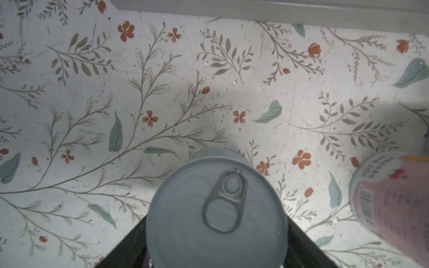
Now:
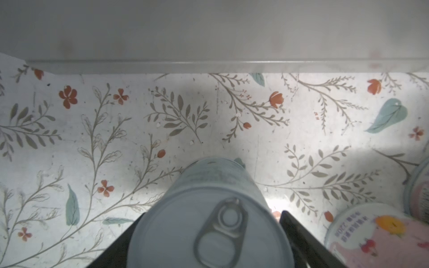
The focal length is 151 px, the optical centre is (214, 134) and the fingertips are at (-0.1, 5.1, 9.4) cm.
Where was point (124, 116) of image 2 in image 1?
[175, 53]
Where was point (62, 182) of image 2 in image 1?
[110, 109]
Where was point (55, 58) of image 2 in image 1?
out of view
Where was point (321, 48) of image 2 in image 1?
out of view
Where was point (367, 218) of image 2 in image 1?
[393, 157]
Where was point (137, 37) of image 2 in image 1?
out of view
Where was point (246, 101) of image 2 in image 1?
[287, 48]
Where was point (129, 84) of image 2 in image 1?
[183, 25]
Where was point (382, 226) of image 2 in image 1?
[409, 159]
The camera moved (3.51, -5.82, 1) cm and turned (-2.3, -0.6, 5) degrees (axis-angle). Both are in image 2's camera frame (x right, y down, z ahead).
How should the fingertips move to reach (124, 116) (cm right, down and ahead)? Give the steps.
Match in image 1: (175, 53)
Lens distortion: small
With the camera's turn undone = (175, 53) rotated by (2.3, 0.6, -5) degrees = (169, 49)
Parallax in y = 49 − 116 = -67 px
Pixels from centre = 49 − 134 = -85 px
Depth = (focal length × move down − pixels from centre × move ahead) ÷ parallax = (151 × (-5.82) − (-85) × 1) ÷ (-67) = (-878.82 − (-85)) ÷ (-67) = -793.82 ÷ (-67) = 11.8 cm
Right of the camera = (x − centre x) × depth ÷ focal length = (124 − 214) × 11.8 ÷ 151 = -7.0 cm
Down from the camera = (y − centre y) × depth ÷ focal length = (116 − 134) × 11.8 ÷ 151 = -1.4 cm
Offset = (right, down, depth) − fingertips = (-7.0, -1.4, 11.8) − (-0.1, 5.1, 9.4) = (-6.9, -6.5, 2.4) cm
If I closed now, would that point be between the fingertips? no
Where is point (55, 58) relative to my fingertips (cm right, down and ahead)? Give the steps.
Match in image 1: out of view, so can't triangulate
Estimated depth ≈ 9.9 cm
Right of the camera ≈ -10.5 cm
Down from the camera ≈ -4.6 cm
Offset = (right, down, depth) − fingertips = (-10.5, -4.6, 9.9) − (-0.1, 5.1, 9.4) = (-10.4, -9.7, 0.5) cm
If I closed now, would that point be between the fingertips? no
